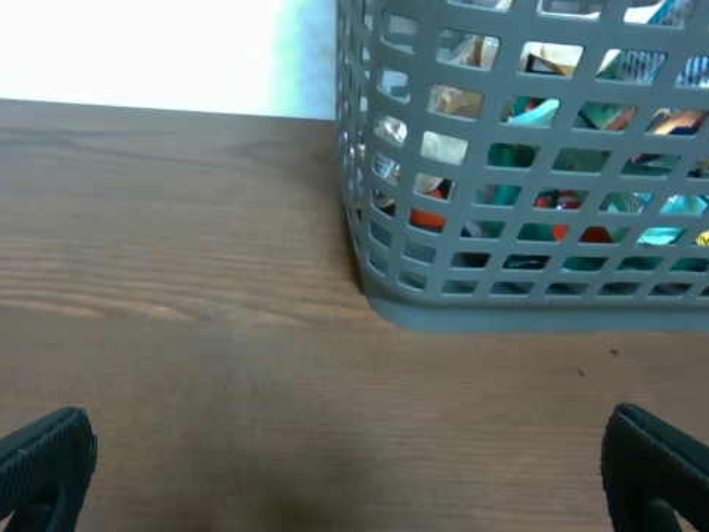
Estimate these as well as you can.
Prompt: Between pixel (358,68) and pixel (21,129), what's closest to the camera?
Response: pixel (358,68)

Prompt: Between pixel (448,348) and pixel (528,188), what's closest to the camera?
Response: pixel (528,188)

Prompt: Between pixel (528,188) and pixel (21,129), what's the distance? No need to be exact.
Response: approximately 52 cm

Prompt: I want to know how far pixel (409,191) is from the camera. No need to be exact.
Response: approximately 25 cm

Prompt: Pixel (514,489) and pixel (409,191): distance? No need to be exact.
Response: approximately 17 cm

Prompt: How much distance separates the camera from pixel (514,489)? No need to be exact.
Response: approximately 26 cm

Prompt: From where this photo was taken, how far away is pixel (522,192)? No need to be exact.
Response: approximately 25 cm

